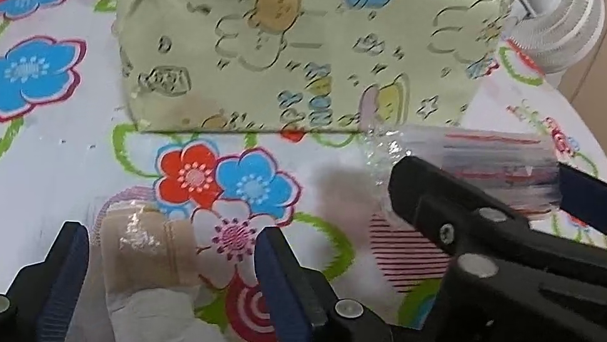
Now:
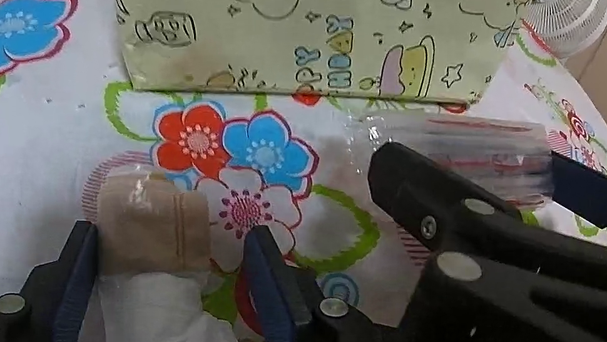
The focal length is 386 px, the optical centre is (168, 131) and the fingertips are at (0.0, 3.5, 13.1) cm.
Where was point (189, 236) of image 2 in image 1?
[179, 259]
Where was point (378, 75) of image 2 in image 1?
[357, 112]
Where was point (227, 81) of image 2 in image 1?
[220, 122]
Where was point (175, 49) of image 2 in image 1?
[173, 98]
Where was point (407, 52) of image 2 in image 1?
[382, 90]
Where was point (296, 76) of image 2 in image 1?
[281, 116]
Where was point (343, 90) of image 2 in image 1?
[325, 127]
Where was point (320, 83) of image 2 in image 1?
[303, 122]
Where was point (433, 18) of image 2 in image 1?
[405, 59]
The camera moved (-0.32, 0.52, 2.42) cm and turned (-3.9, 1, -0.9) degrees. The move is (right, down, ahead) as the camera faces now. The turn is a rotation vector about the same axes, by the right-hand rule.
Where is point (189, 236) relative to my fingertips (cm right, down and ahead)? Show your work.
Match in image 1: (179, 259)
Lens distortion: too large to triangulate
Depth ≈ 11.0 cm
Right of the camera = (x - centre x) · depth / focal length = (189 - 168) · 11.0 / 386 = 0.6 cm
Down from the camera = (y - centre y) · depth / focal length = (236 - 131) · 11.0 / 386 = 3.0 cm
From the fingertips = (right, down, depth) - fingertips = (0.6, 3.0, 11.0) - (0.0, 3.5, 13.1) = (0.6, -0.5, -2.1) cm
Between the fingers? yes
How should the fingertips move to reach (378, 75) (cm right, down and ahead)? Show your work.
Match in image 1: (357, 112)
Lens distortion: too large to triangulate
Depth ≈ 15.8 cm
Right of the camera ≈ 9.8 cm
Down from the camera ≈ -2.6 cm
From the fingertips = (right, down, depth) - fingertips = (9.8, -2.6, 15.8) - (0.0, 3.5, 13.1) = (9.8, -6.1, 2.7) cm
Between the fingers? no
